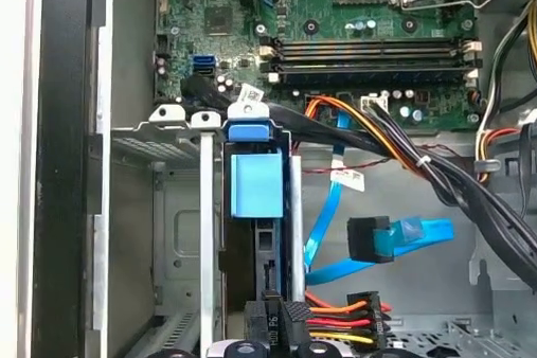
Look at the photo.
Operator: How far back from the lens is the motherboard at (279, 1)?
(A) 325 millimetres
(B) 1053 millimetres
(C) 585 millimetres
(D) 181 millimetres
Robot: (A) 325 millimetres
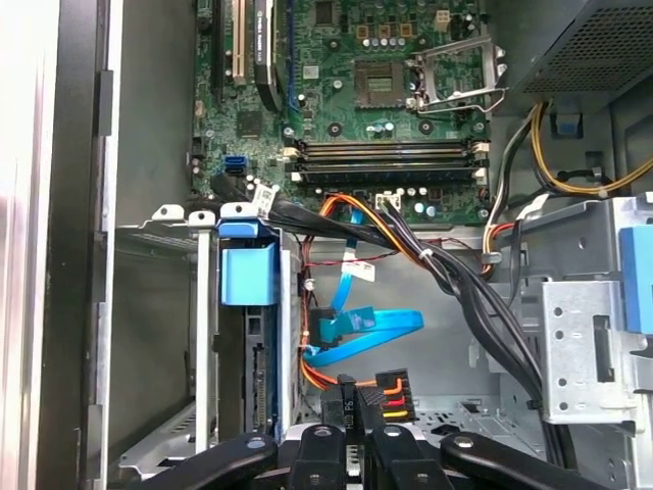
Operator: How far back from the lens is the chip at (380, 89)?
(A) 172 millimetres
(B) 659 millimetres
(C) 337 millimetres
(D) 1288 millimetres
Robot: (C) 337 millimetres
